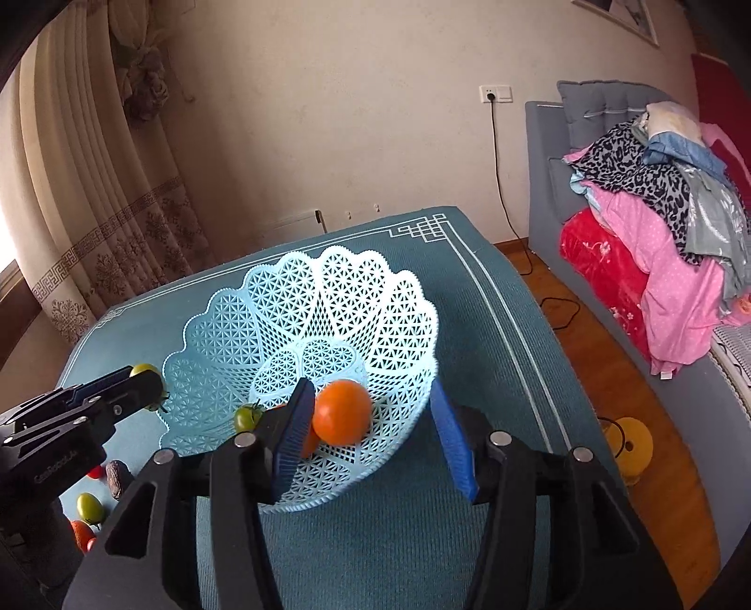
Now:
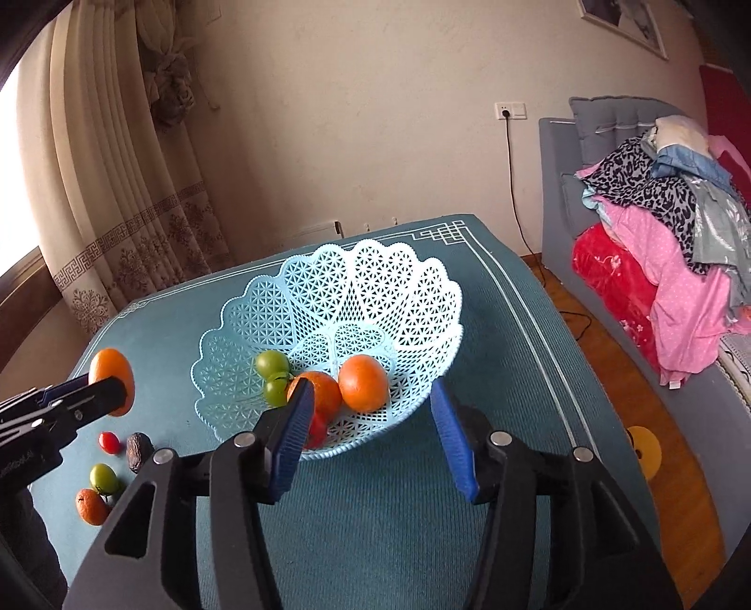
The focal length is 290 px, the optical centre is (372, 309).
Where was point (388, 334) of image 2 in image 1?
[359, 353]
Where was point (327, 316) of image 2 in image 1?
[295, 330]
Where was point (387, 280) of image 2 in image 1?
[358, 292]
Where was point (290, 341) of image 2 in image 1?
[257, 360]
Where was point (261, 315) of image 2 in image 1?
[225, 332]
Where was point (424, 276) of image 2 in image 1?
[397, 289]
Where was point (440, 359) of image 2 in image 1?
[413, 393]
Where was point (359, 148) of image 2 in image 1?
[338, 134]
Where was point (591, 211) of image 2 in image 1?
[579, 196]
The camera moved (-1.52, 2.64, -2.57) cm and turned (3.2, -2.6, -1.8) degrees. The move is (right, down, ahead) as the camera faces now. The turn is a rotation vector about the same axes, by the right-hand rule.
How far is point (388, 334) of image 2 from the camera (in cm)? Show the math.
Same point in image 1: (359, 353)
Lens distortion: small
Corrected for the turn = (359, 353) rotated by (-3.2, 2.6, 1.8) degrees = (370, 369)
Disparity in y = 369 - 334 = 35 px
Pixels from centre = 369 - 309 = 60 px
Depth = (focal length * move down - pixels from centre * move ahead) / disparity = (290 * 2.64 - 60 * (-2.57)) / 35 = (765.6 - (-154.2)) / 35 = 919.8 / 35 = 26.3 cm
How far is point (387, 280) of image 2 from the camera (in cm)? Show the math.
Same point in image 1: (358, 292)
Lens distortion: small
Corrected for the turn = (358, 292) rotated by (-3.2, 2.6, 1.8) degrees = (371, 308)
Disparity in y = 308 - 280 = 28 px
Pixels from centre = 308 - 309 = -1 px
Depth = (focal length * move down - pixels from centre * move ahead) / disparity = (290 * 2.64 - (-1) * (-2.57)) / 28 = (765.6 - 2.57) / 28 = 763.03 / 28 = 27.3 cm
